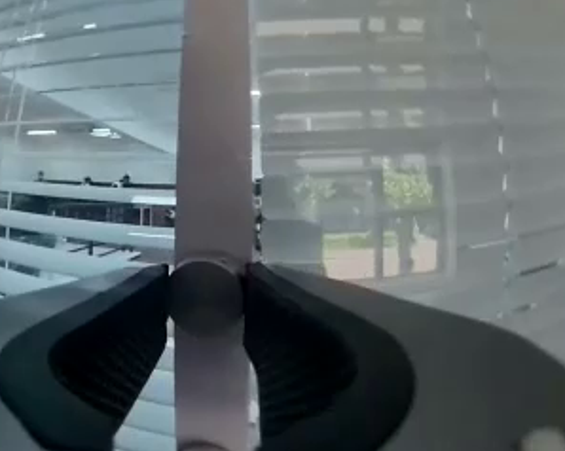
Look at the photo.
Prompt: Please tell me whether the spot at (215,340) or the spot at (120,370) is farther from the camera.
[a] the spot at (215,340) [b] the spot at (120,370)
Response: a

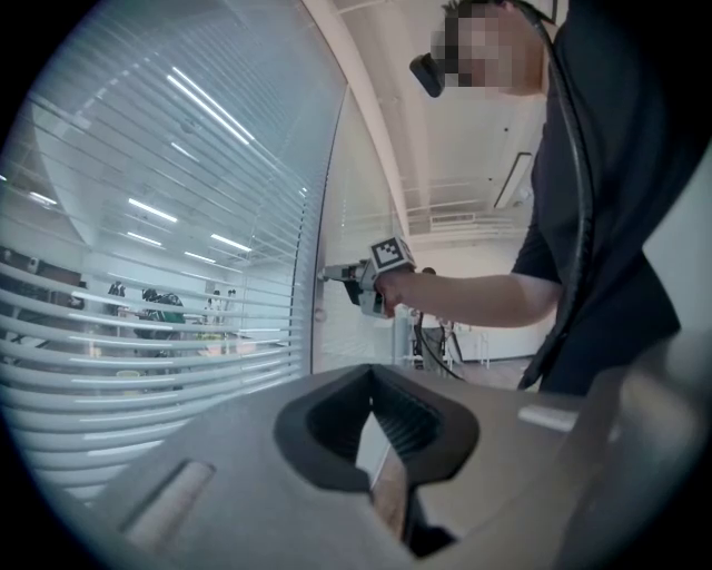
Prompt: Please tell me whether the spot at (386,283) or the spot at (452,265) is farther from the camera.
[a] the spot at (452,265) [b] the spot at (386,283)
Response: a

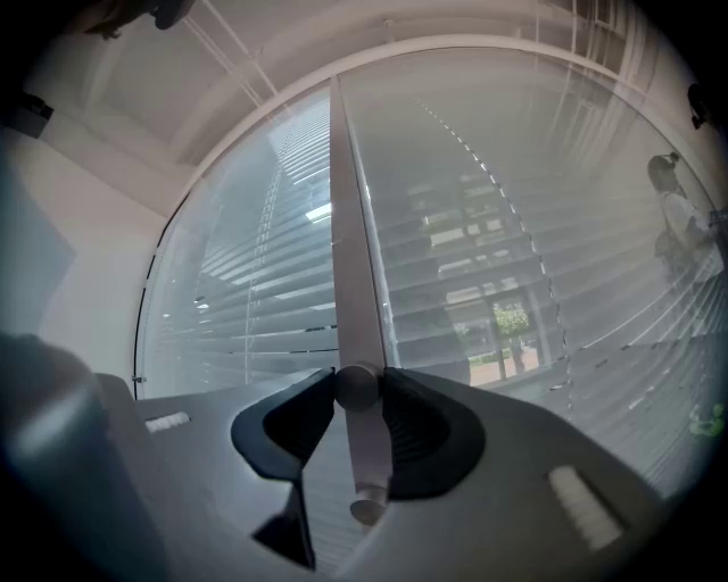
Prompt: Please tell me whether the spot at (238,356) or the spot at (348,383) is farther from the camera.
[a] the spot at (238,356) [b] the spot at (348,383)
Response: a

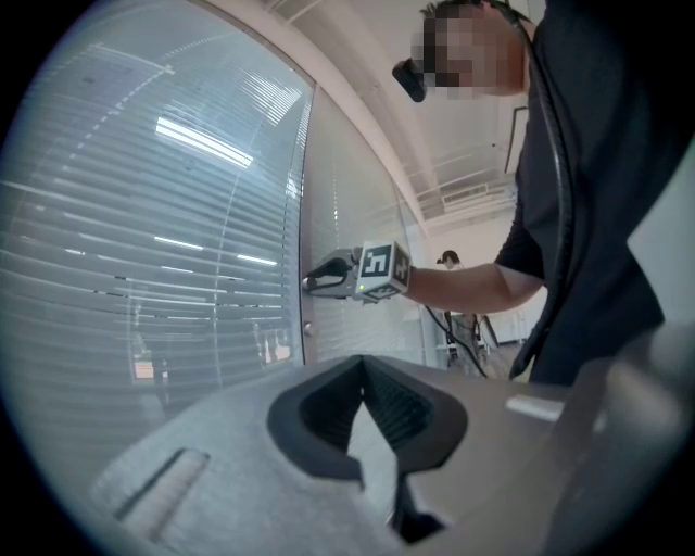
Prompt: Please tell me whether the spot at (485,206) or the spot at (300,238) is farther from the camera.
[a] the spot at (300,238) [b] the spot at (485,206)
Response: b

